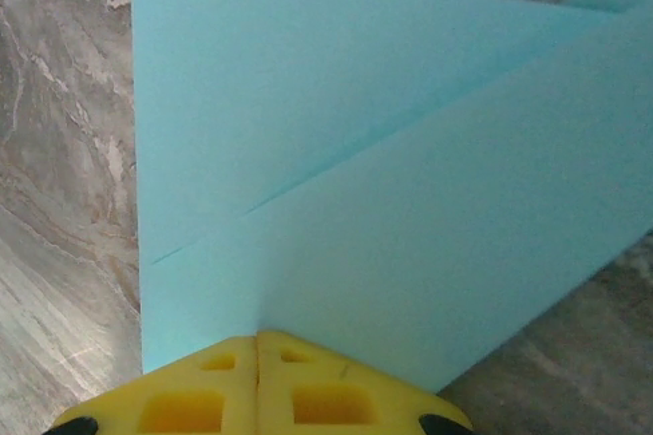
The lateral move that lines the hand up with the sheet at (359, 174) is 1.3 centimetres to the right.
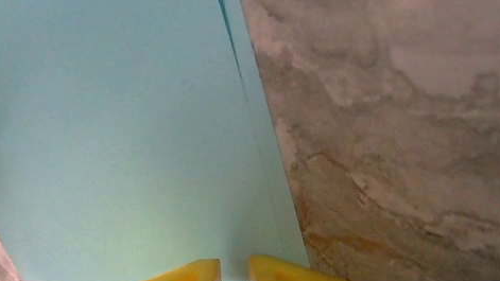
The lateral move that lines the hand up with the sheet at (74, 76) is 4.0 centimetres to the left.
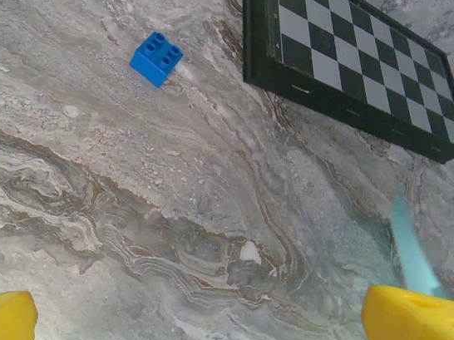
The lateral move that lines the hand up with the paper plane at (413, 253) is 25.1 centimetres to the right.
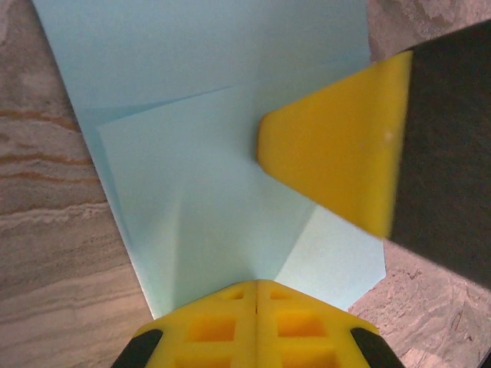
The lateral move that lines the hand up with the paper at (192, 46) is 1.5 centimetres to the left.
